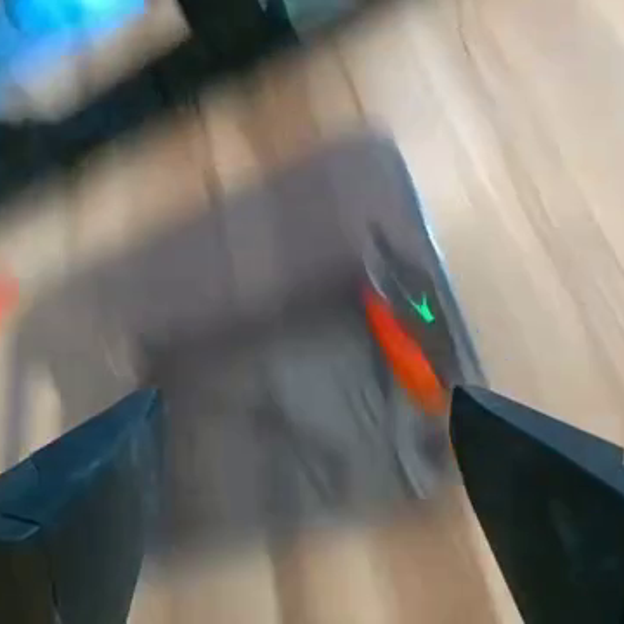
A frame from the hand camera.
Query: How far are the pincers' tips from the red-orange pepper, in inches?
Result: 6.0
